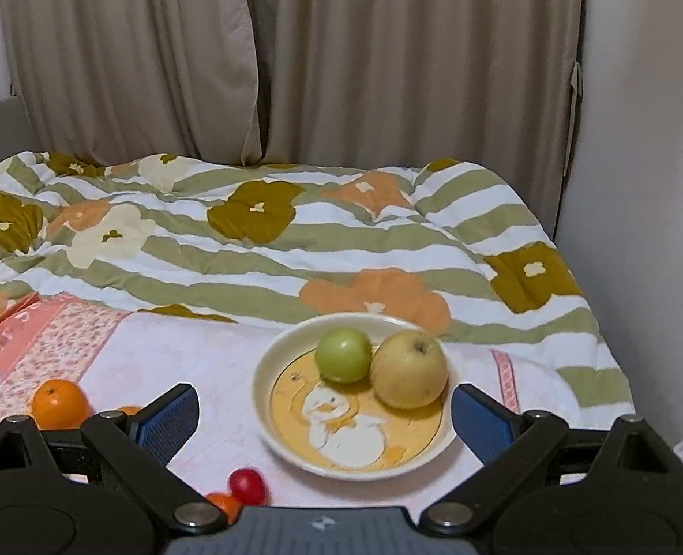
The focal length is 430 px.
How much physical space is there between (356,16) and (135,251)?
3.085 feet

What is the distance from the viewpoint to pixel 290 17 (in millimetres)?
1120

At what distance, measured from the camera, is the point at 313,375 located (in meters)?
0.416

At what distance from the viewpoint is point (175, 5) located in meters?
1.097

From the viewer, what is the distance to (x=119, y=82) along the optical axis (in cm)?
129.6

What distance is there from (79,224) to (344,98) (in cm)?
89.7

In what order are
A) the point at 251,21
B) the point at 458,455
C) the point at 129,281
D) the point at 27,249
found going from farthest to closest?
the point at 251,21 > the point at 27,249 > the point at 129,281 > the point at 458,455

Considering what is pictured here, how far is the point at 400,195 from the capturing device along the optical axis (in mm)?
1217

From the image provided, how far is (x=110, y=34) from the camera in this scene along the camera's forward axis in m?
1.185

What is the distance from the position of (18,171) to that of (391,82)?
128.9cm

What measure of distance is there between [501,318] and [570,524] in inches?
29.87

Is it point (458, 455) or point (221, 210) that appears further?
point (221, 210)

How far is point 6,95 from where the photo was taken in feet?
4.165

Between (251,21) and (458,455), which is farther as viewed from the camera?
(251,21)

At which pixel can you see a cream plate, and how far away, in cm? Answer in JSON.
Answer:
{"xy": [269, 394], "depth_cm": 38.9}

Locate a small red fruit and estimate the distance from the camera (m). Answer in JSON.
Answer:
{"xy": [248, 487], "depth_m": 0.293}

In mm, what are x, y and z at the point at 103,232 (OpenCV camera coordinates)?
(-630, -125, 1016)

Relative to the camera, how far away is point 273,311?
0.776m

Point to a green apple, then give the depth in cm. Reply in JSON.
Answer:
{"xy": [343, 355], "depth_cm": 38.8}

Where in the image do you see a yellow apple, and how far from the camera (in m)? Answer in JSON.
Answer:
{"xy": [409, 370], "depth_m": 0.356}

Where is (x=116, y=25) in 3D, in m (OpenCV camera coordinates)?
(-0.772, -0.894, 1.161)
